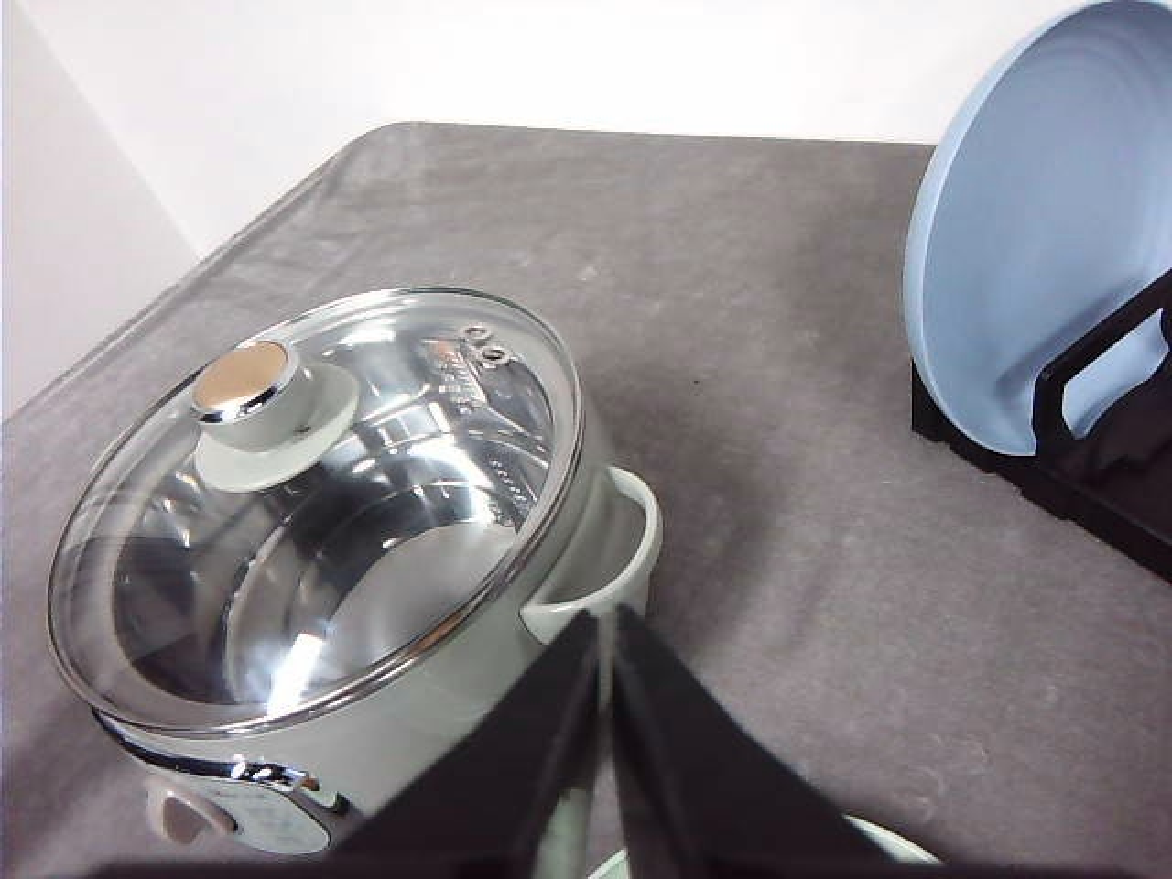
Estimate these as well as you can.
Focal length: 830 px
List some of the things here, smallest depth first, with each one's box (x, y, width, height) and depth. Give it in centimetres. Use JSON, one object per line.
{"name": "light blue plate", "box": [903, 0, 269, 456], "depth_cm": 38.6}
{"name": "black dish rack", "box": [912, 271, 260, 311], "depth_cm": 39.6}
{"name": "white electric cooking pot", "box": [49, 288, 612, 565], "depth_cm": 45.7}

